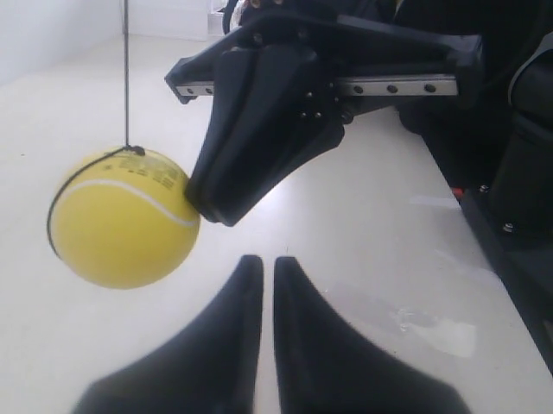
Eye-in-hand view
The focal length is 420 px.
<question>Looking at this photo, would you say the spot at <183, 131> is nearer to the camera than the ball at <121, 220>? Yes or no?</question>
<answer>No.</answer>
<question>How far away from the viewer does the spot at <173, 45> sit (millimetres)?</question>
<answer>Maybe 1049 millimetres.</answer>
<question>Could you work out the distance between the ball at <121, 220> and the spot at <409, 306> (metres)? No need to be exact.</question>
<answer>It comes to 0.28 metres.</answer>
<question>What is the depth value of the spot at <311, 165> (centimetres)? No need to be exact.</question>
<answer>Roughly 55 centimetres from the viewpoint.</answer>
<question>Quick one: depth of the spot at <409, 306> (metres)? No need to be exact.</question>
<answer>It's about 0.35 metres away.</answer>
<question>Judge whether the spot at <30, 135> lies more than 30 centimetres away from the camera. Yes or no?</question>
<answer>Yes.</answer>
